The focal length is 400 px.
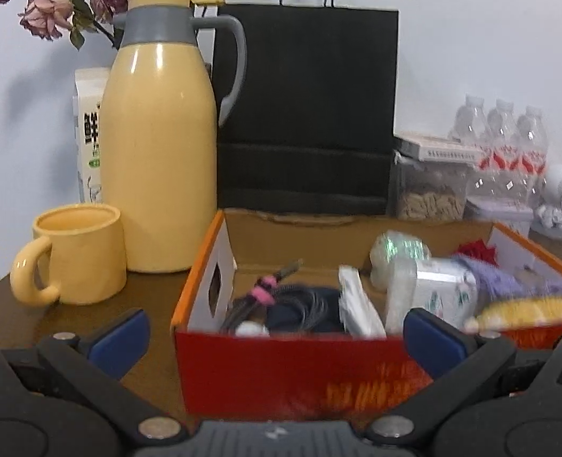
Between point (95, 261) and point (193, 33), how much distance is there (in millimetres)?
269

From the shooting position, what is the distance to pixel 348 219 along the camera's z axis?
427 millimetres

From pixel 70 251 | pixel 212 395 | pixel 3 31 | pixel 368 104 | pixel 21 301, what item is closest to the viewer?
pixel 212 395

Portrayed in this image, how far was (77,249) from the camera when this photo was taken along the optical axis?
334 millimetres

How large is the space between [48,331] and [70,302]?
4.7 cm

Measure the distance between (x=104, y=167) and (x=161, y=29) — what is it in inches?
6.37

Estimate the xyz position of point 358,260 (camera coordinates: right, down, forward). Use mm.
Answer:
(87, 36, 443)

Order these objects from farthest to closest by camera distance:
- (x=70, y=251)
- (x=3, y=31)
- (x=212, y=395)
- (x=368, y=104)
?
(x=3, y=31), (x=368, y=104), (x=70, y=251), (x=212, y=395)

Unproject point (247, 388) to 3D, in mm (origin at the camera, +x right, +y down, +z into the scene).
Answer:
(-20, 95, 223)

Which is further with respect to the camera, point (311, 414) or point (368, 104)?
point (368, 104)

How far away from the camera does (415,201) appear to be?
0.537 metres

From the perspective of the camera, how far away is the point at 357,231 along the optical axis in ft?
1.413

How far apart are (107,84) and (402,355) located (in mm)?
382

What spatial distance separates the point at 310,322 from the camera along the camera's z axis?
0.270m

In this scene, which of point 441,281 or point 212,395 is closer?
point 212,395

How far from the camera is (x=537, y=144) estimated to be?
1.924ft

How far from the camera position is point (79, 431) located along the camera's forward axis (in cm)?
5.4

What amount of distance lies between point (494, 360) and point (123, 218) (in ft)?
1.296

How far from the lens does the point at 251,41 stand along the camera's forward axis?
502 millimetres

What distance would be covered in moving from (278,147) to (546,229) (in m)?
0.515

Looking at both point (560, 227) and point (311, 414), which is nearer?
point (311, 414)

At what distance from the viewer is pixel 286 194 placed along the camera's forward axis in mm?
554

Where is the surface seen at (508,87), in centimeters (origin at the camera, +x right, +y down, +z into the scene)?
(40.8, -24.7, 59.5)
